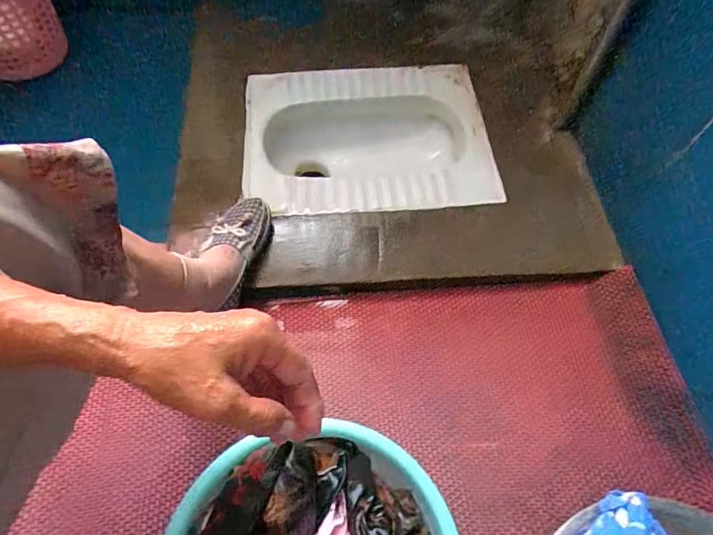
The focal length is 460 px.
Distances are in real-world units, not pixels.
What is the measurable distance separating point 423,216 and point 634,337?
1.307 ft

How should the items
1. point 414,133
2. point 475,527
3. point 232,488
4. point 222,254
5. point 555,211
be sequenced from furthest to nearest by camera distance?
point 414,133
point 555,211
point 222,254
point 475,527
point 232,488

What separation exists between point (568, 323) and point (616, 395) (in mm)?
127

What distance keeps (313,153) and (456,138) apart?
1.033ft

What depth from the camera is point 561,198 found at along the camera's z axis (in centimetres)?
82.3

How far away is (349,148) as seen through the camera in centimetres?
101.8

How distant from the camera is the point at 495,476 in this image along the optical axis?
0.661 m

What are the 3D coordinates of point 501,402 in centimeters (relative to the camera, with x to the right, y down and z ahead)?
(22.6, 21.1, 71.4)

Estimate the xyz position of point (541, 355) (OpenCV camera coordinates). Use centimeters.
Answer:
(30.4, 14.5, 74.9)

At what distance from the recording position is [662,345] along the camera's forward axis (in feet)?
2.392

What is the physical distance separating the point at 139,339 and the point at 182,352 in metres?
0.025

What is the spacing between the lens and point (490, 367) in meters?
0.737

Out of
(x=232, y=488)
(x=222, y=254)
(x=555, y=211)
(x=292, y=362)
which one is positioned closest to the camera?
(x=292, y=362)

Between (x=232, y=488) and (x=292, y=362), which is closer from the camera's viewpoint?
(x=292, y=362)

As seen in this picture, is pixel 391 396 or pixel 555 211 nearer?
pixel 391 396

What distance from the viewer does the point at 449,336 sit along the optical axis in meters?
0.758

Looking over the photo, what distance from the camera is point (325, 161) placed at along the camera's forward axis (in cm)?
102.5

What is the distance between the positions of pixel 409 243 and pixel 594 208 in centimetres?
34.0

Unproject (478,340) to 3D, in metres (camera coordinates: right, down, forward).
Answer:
(0.201, 0.121, 0.752)

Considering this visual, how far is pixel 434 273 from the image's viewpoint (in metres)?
0.786

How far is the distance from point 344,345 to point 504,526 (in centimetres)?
34.4

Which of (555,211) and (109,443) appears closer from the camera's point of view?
(109,443)

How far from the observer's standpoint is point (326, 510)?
0.516 metres
